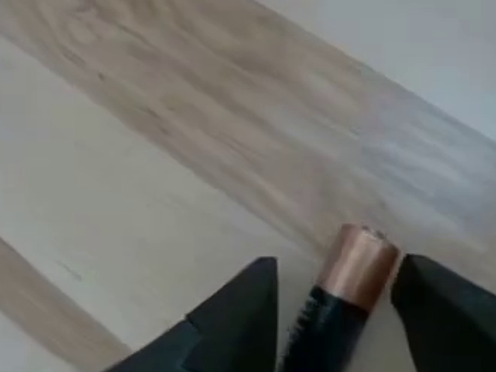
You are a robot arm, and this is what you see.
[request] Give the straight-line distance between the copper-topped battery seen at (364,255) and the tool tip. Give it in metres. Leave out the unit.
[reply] 0.015
